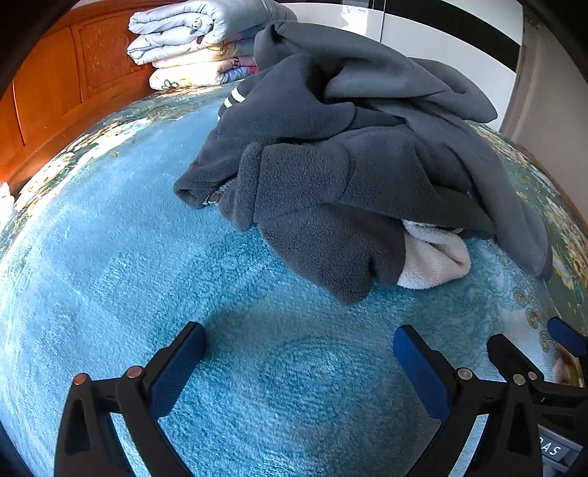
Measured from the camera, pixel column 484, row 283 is 0.120 metres away.
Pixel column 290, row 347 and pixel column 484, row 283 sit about 0.141 metres from each other.
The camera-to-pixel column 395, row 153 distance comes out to 0.087 metres.
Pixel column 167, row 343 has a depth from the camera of 0.093 metres.
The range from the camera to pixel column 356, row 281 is 0.098 metres.
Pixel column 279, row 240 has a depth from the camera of 0.103 metres.
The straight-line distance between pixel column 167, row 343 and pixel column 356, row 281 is 0.098 metres.
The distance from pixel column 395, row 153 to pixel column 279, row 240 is 0.067 metres.
